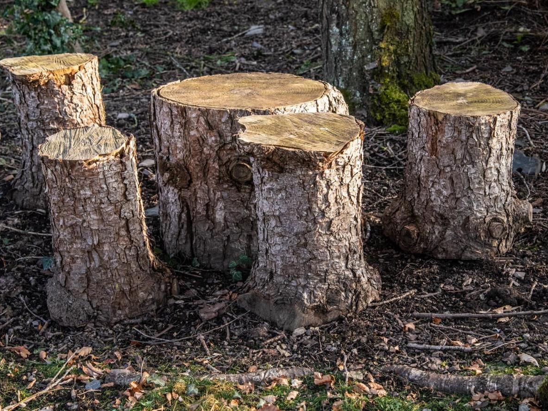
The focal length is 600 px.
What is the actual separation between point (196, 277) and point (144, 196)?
1.16 metres

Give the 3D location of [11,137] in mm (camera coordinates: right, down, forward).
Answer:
(-2389, -618, 5421)

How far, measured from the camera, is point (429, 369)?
2.69 meters

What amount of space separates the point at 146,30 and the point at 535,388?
6.70m

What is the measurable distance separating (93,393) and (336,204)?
1400 millimetres

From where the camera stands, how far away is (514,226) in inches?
139

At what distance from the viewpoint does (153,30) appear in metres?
7.76

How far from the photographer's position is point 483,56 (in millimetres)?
6242

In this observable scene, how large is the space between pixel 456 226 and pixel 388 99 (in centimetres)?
190

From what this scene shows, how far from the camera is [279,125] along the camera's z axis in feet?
9.47

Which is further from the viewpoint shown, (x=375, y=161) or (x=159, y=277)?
(x=375, y=161)

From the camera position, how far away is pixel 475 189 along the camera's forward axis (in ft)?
11.0

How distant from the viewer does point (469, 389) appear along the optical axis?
254cm

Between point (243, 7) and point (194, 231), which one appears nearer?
point (194, 231)

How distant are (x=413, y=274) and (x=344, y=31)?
7.78 ft

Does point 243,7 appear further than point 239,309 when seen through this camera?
Yes

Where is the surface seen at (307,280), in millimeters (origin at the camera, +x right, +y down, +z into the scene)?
(164, 374, 2969)

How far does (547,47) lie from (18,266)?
5145mm

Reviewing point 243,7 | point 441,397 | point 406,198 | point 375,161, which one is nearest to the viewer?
point 441,397

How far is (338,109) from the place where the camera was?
354cm

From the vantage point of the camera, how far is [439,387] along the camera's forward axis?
259cm

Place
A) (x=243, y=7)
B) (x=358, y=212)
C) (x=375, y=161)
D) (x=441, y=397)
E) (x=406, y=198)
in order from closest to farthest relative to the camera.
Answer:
(x=441, y=397), (x=358, y=212), (x=406, y=198), (x=375, y=161), (x=243, y=7)

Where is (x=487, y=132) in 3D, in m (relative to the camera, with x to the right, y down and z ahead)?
(1.14, -0.39, 3.21)
